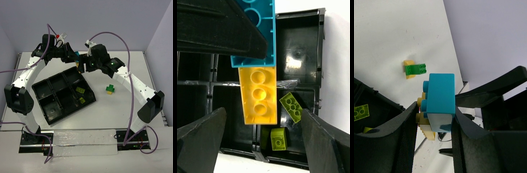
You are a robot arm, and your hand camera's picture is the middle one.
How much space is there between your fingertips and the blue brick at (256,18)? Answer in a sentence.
Distance is 76 mm.

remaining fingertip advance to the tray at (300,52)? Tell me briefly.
252 mm forward.

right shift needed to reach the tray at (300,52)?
Yes

